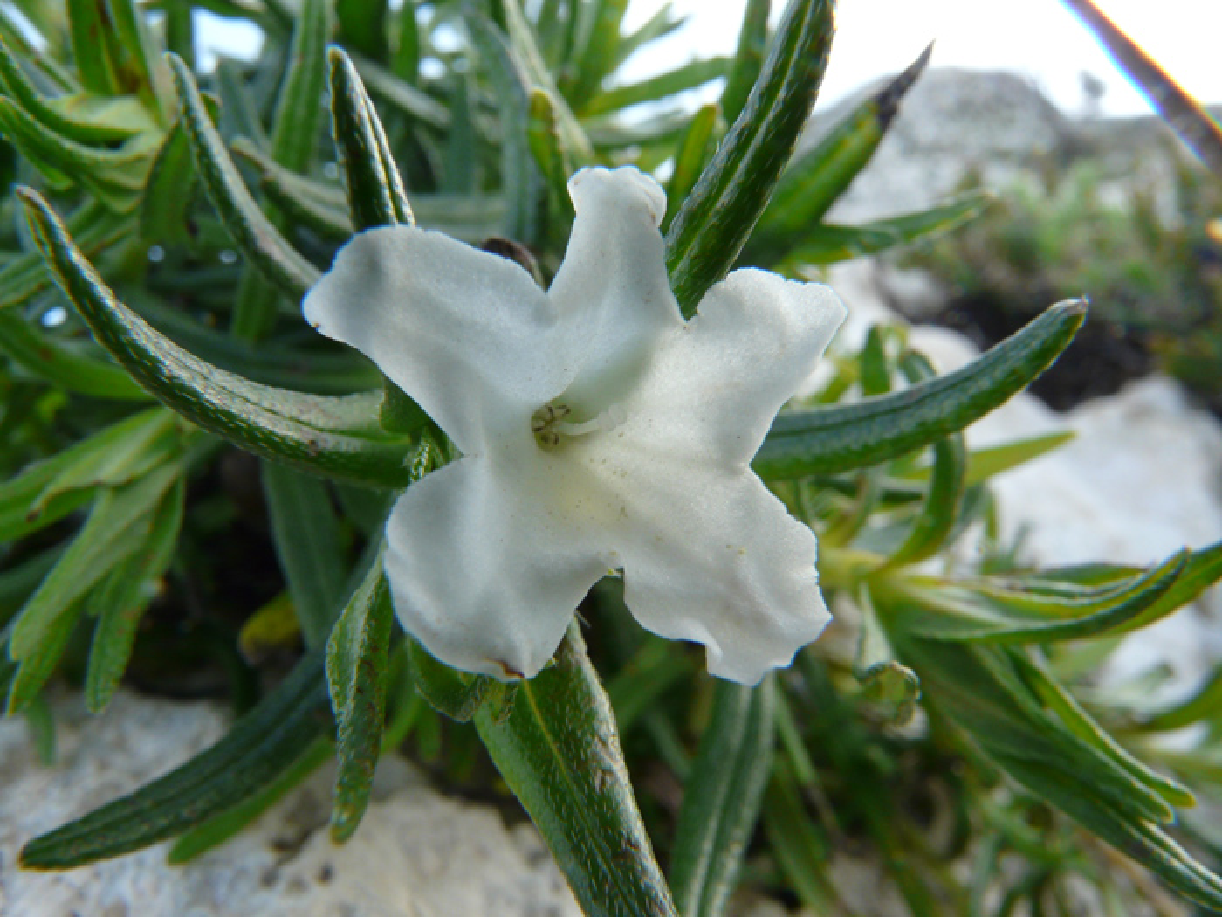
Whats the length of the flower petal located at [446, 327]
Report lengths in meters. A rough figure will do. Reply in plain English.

At its longest, the flower petal located at [446, 327] measures roughly 0.01 m.

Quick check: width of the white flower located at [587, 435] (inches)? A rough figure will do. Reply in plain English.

The real width of the white flower located at [587, 435] is roughly 1 in.

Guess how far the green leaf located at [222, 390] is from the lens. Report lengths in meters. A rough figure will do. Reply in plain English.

The camera sees the green leaf located at [222, 390] at a depth of 0.05 m.

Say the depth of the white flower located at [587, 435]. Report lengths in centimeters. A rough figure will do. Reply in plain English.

The camera sees the white flower located at [587, 435] at a depth of 5 cm.

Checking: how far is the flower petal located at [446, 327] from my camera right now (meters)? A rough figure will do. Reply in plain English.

Relative to the camera, the flower petal located at [446, 327] sits at a depth of 0.04 m.

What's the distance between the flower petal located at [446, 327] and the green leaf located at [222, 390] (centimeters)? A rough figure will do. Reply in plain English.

As the crow flies, the flower petal located at [446, 327] to the green leaf located at [222, 390] is 1 cm.

